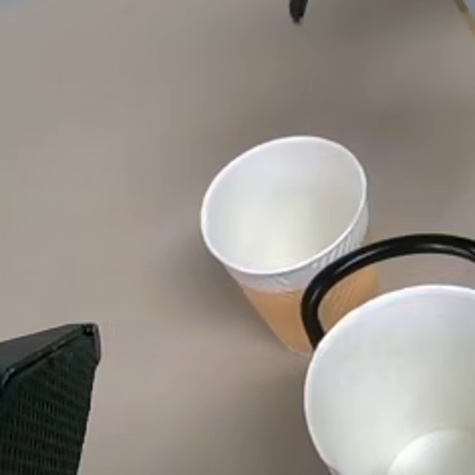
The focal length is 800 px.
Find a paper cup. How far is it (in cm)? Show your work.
Position in the image: (282, 212)
Opposite edges: (245, 295), (323, 140)
Apparent span = sqrt((323 - 245)**2 + (295 - 140)**2) = 174 px
Real span ~ 7.7 cm
Distance from the camera = focal length * real span / apparent span = 800 * 7.7 / 174 = 35.4 cm
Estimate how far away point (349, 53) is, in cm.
49.9
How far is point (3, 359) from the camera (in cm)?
8.2
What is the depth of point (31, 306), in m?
0.446
